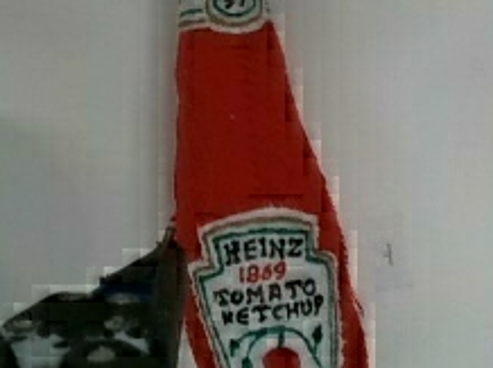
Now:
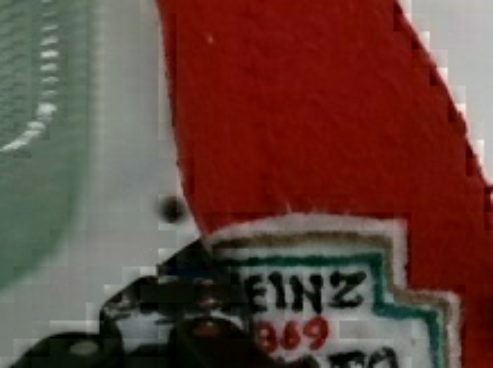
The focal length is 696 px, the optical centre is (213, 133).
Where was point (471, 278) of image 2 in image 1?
moved
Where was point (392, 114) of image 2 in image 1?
moved
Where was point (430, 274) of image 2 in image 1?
moved
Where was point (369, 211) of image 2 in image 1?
moved
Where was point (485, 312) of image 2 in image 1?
moved
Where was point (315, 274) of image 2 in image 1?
moved
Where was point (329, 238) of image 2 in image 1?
moved
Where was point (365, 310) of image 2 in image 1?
moved
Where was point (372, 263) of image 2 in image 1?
moved
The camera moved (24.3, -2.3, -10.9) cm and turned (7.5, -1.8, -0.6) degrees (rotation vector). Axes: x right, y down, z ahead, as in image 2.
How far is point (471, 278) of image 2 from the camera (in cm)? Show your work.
In image 1: it moved, so can't triangulate
Depth ~ 13.9 cm
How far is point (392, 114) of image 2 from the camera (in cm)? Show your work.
In image 1: it moved, so can't triangulate
Depth ~ 14.1 cm
